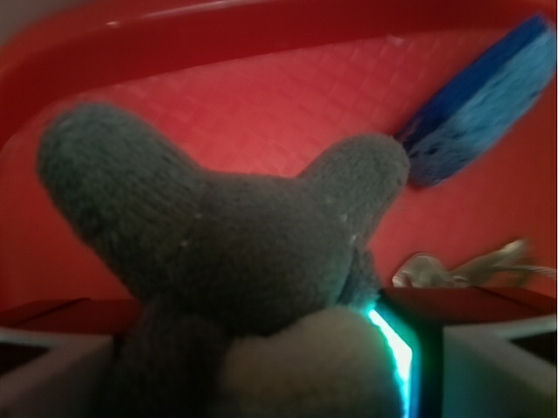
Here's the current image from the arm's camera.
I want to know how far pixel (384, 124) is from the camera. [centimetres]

11.9 cm

